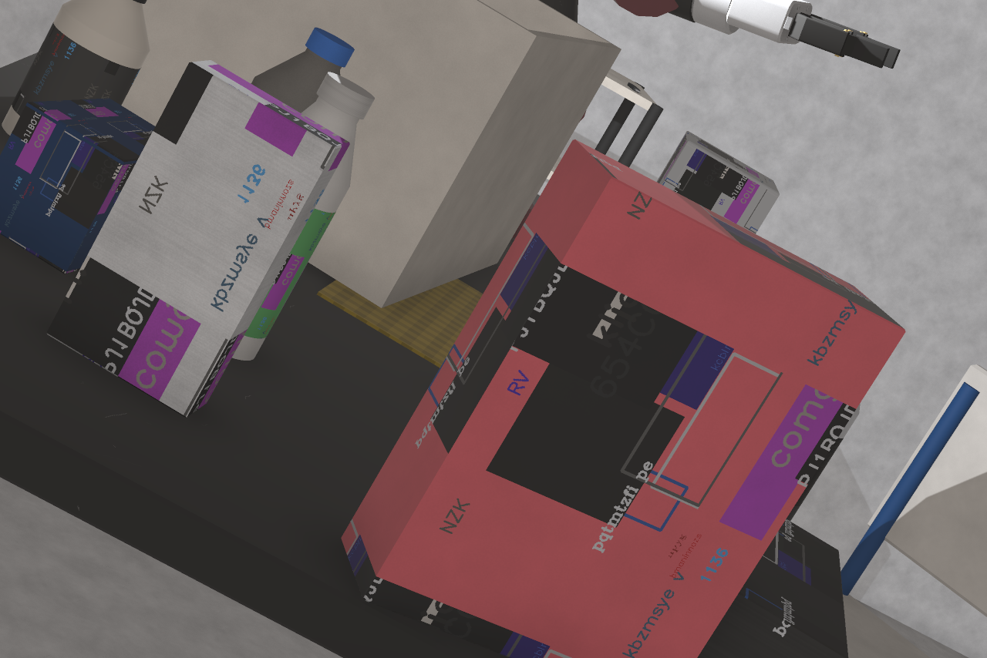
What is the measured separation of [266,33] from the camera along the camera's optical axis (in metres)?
1.360

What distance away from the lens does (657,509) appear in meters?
0.893

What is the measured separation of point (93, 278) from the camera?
0.960m

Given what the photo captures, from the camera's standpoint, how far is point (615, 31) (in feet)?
14.306

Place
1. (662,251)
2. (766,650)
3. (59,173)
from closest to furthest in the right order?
(662,251) < (766,650) < (59,173)

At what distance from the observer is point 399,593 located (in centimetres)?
87.7

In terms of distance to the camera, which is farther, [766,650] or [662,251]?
[766,650]

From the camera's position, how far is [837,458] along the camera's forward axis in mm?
4690

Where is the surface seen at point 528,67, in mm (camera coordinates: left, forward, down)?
(-25, 1355, -184)

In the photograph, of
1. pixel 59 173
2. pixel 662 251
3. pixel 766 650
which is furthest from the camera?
pixel 59 173

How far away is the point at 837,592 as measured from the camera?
3.394 feet

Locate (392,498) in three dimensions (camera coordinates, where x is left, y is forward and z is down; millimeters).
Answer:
(46, 891, 78)

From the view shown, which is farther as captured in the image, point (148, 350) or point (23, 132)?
point (23, 132)

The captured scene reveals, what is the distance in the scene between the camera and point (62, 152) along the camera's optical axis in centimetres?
105.9

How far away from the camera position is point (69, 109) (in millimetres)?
1091

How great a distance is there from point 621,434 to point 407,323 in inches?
19.99

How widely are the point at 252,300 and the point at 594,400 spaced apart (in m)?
0.193

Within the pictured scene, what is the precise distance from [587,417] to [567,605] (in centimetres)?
9.6

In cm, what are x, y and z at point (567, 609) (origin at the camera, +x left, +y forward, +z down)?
(-3.4, 90.2, 13.1)

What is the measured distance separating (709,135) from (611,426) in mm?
3632

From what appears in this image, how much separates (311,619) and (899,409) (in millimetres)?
3940

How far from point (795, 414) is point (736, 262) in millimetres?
84
